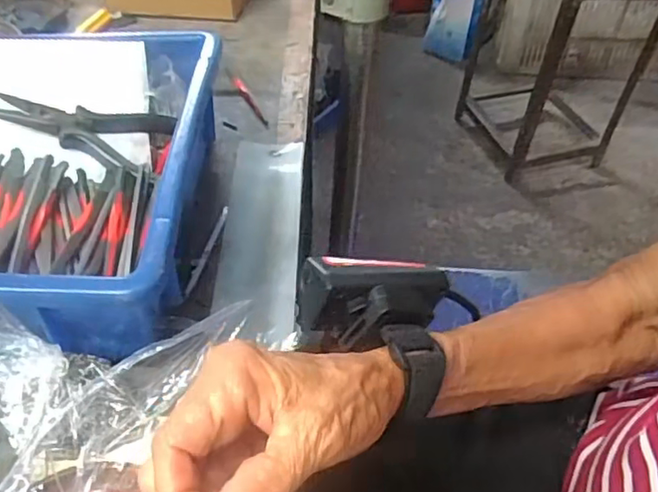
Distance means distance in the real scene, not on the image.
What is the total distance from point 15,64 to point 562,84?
66.23 inches

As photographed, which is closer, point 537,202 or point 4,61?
point 4,61

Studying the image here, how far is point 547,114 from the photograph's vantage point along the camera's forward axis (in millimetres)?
1784

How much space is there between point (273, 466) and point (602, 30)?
74.08 inches

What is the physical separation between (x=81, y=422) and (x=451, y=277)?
88.7 centimetres

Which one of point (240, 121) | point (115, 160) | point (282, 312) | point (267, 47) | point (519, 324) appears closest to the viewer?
point (519, 324)

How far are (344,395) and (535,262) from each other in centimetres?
119.4

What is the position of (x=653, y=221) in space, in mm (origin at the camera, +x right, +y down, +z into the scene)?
(695, -38, 1417)

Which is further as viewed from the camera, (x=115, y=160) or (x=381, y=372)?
(x=115, y=160)

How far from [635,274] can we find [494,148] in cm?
135.3

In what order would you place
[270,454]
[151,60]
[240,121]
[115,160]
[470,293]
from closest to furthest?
[270,454] → [115,160] → [151,60] → [240,121] → [470,293]

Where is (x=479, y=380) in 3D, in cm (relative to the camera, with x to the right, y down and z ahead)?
(7.4, 6.9, 30.1)

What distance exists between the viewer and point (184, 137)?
36.5 cm

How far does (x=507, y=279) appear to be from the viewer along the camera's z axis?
44.33 inches

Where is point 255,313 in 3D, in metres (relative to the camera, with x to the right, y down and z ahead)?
(-0.046, 0.043, 0.365)

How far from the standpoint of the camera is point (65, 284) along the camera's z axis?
277mm

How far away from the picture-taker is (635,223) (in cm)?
141.8

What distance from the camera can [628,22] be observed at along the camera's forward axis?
1.81 m

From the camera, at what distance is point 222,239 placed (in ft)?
1.36

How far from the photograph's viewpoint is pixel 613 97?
5.952ft

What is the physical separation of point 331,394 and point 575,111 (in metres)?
1.76

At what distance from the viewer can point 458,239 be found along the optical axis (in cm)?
139.3

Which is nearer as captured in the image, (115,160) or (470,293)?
(115,160)
